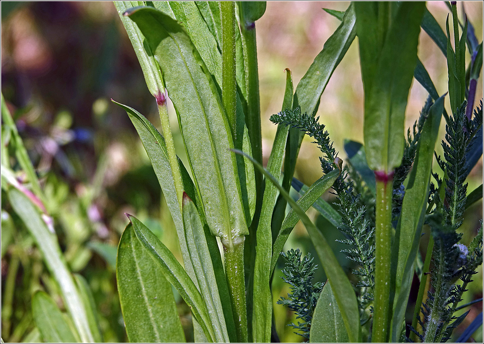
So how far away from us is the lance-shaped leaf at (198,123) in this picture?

About 15.6cm from the camera.

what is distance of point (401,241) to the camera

16.3cm from the camera.

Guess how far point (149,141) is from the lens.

Approximately 17.2cm.

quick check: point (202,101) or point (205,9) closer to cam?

point (202,101)

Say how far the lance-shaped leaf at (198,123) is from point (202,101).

Just about 0.6cm.

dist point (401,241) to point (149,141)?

approx 8.2cm

